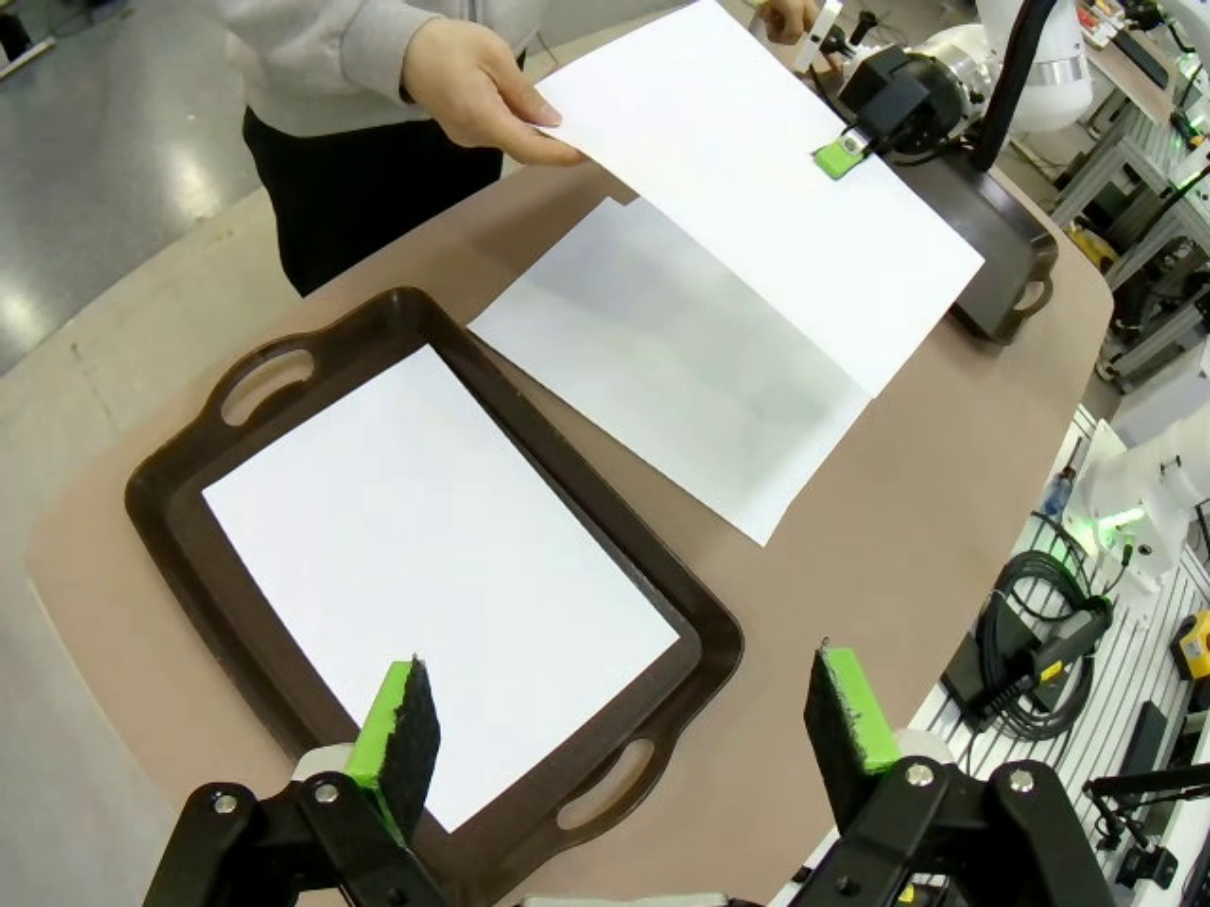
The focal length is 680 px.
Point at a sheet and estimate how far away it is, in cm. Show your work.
Location: (632, 322)
Endpoints: (545, 255), (822, 463)
Size in the image = sqrt((822 - 545)^2 + (463 - 255)^2) = 346 px
Real size ≈ 30.2 cm
Distance from the camera = focal length * real size / size in the image = 680 * 30.2 / 346 = 59.4 cm
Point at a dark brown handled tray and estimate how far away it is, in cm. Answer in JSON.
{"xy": [481, 860], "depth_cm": 39.1}
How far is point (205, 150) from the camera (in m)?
1.641
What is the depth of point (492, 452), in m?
0.501
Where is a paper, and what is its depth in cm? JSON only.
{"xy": [392, 528], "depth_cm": 46.4}
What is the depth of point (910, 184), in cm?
73.7
